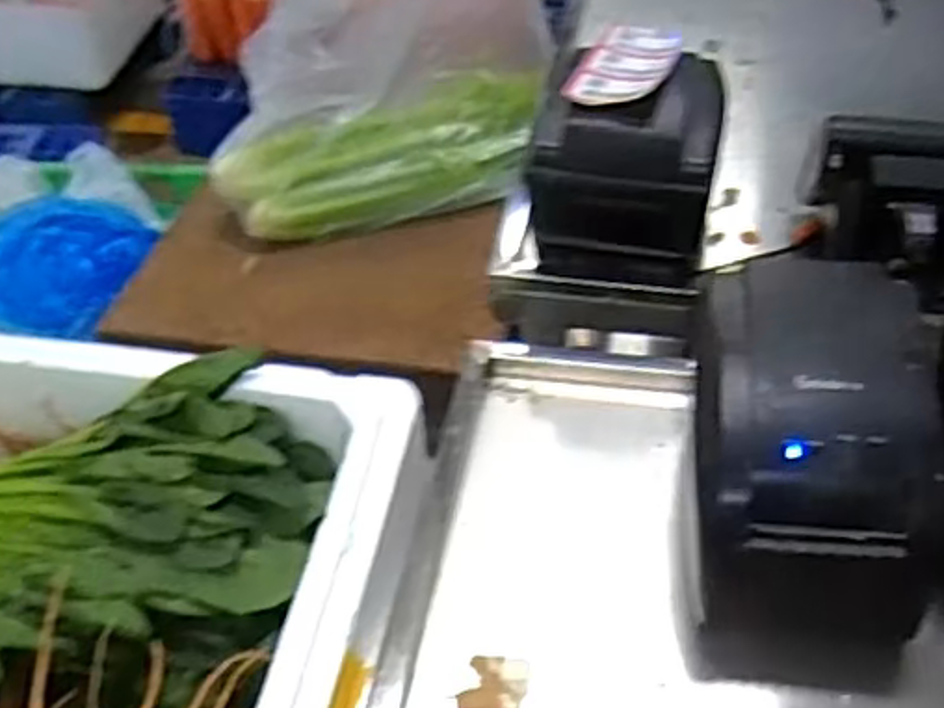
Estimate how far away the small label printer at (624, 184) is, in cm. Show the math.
Edge pixels: (682, 53), (682, 287)
Physical size ≈ 19.9 cm
Apparent size = 287 − 53 = 234 px
Focal length ≈ 1050 px
Depth = focal length × physical size ÷ apparent size = 1050 × 19.9 ÷ 234 = 89.3 cm
